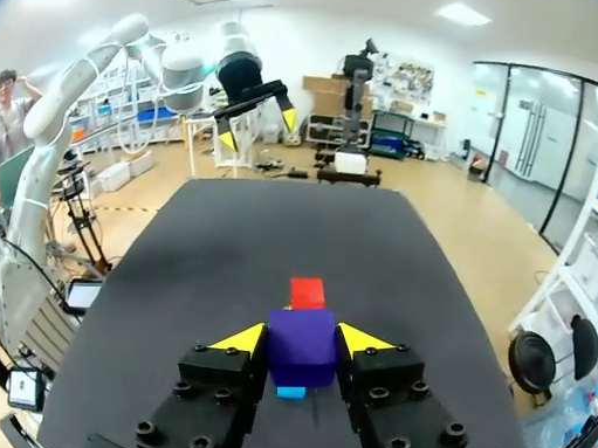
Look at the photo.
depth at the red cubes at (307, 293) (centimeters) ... 23
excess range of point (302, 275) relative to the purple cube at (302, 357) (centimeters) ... 32
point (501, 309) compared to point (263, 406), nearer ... point (263, 406)
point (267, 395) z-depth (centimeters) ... 24
